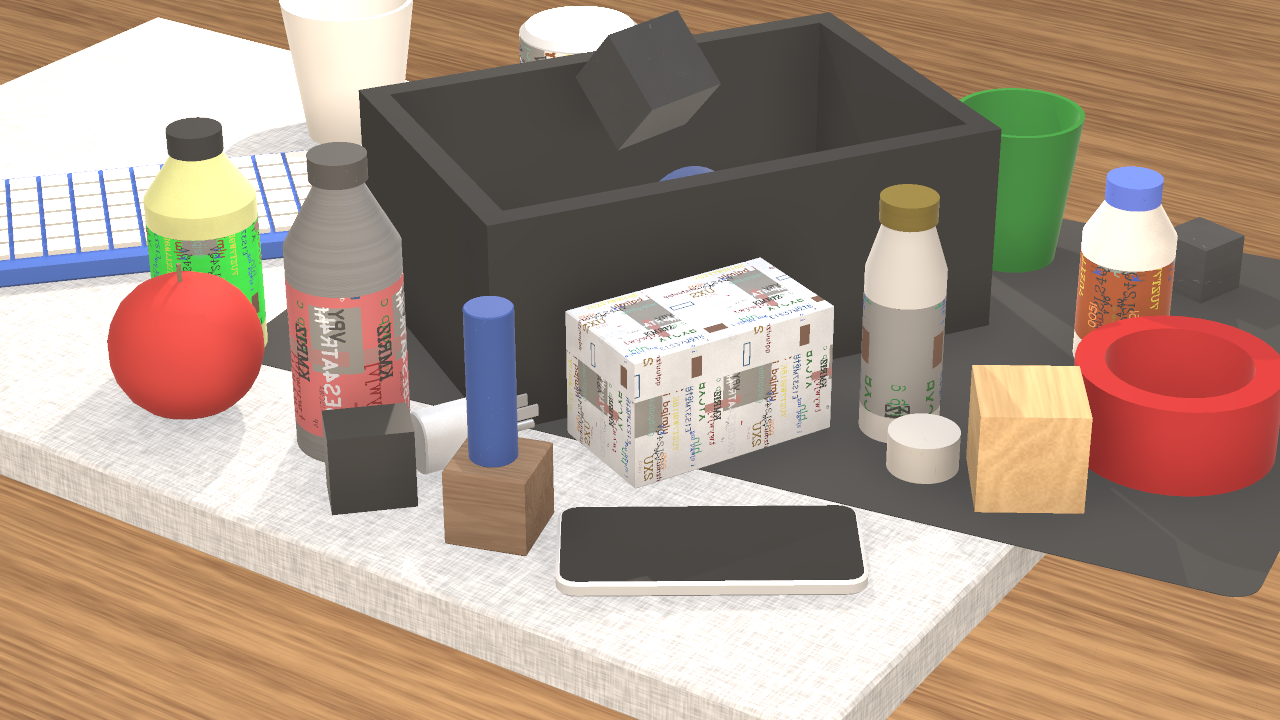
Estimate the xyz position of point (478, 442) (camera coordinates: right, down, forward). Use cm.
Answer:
(-7.7, 3.9, 124.7)

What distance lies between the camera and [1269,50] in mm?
3750

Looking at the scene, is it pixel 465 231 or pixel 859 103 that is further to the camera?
pixel 859 103

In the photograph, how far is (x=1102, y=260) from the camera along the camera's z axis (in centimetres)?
139.4

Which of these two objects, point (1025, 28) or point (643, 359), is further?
point (1025, 28)

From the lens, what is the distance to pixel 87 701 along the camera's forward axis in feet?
7.68

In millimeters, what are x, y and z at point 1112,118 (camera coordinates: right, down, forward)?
(640, -327, 3528)

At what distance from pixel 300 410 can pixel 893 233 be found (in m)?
0.32

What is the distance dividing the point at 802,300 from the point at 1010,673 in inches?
43.68

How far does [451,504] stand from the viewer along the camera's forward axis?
1258 mm

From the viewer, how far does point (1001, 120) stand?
5.090 feet

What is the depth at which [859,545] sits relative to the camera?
4.109 feet

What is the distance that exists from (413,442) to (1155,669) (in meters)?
1.26

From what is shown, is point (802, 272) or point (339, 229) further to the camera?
point (802, 272)

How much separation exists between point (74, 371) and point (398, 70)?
0.36 metres

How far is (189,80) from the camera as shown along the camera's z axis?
1808 millimetres

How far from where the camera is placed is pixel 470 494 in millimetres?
1252

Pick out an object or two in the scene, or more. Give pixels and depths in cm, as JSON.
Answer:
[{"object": "phone", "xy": [710, 551], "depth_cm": 124.8}, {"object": "cup", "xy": [1030, 171], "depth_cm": 149.4}]
